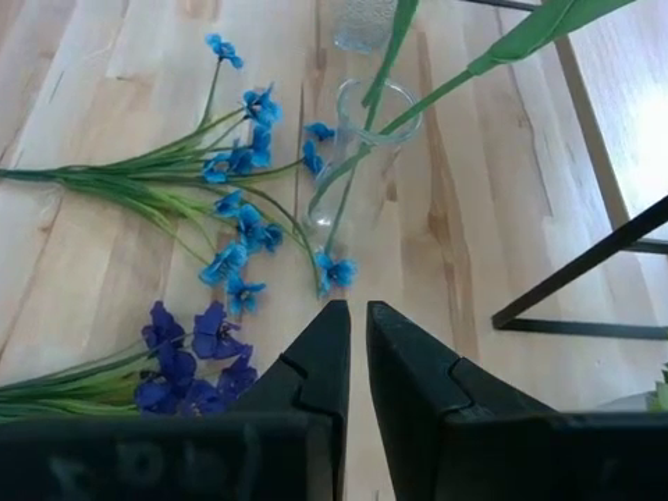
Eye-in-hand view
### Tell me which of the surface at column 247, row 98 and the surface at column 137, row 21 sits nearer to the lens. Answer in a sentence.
Of the two, the surface at column 247, row 98 and the surface at column 137, row 21, the one nearest the camera is the surface at column 247, row 98.

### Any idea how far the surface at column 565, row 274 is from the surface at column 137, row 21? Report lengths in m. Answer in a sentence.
The straight-line distance between the surface at column 565, row 274 and the surface at column 137, row 21 is 0.43 meters.

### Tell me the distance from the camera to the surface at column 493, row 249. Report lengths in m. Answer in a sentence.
Relative to the camera, the surface at column 493, row 249 sits at a depth of 0.38 meters.

